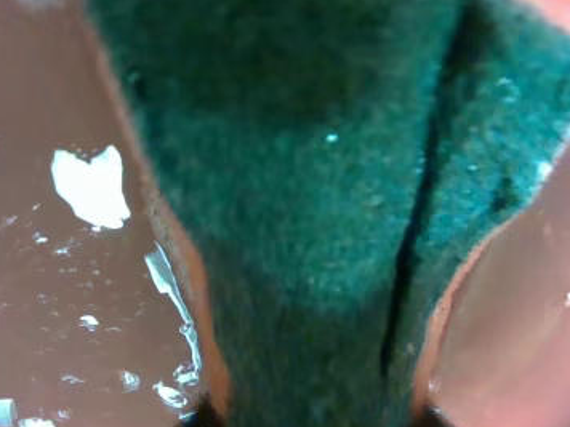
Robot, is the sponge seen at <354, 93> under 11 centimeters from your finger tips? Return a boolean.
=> True
